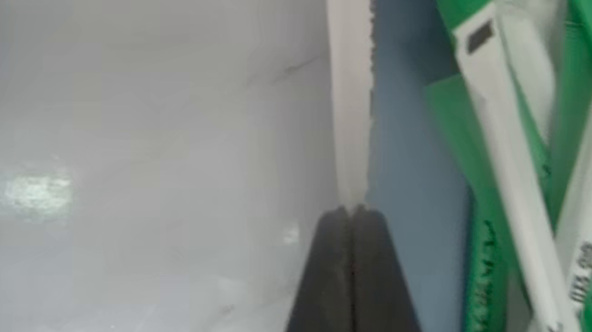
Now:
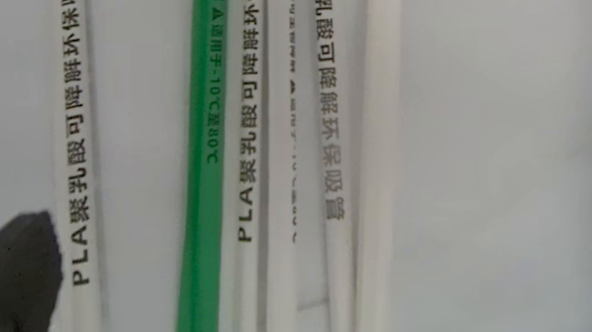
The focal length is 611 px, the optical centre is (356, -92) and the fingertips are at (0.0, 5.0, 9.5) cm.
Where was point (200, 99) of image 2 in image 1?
out of view
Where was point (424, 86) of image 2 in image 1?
[19, 19]
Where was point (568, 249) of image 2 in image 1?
[230, 203]
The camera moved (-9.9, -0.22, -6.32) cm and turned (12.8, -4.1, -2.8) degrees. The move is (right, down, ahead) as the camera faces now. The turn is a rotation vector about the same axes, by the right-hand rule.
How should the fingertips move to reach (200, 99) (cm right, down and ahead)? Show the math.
Match in image 1: out of view, so can't triangulate
Depth ≈ 19.5 cm
Right of the camera ≈ -5.0 cm
Down from the camera ≈ 5.7 cm
Offset = (right, down, depth) - fingertips = (-5.0, 5.7, 19.5) - (0.0, 5.0, 9.5) = (-5.0, 0.7, 10.0) cm
If I closed now, would that point be between the fingertips? no
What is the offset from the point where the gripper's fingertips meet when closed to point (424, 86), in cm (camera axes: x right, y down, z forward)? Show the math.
Match in image 1: (19, 19)
Lens distortion: small
With the camera's turn undone = (19, 19) rotated by (-12.8, 4.1, 2.8) degrees = (46, 145)
Parallax in x = 46 - 424 = -378 px
Pixels from centre = 46 - 356 = -310 px
Depth = (focal length · move right - pixels from centre · move ahead) / parallax = (611 · (-9.9) - (-310) · (-6.32)) / (-378) = (-6048.9 - 1959.2) / (-378) = -8008.1 / (-378) = 21.2 cm
Right of the camera ≈ 2.4 cm
Down from the camera ≈ 5.8 cm
Offset = (right, down, depth) - fingertips = (2.4, 5.8, 21.2) - (0.0, 5.0, 9.5) = (2.4, 0.8, 11.7) cm
If I closed now, would that point be between the fingertips? no
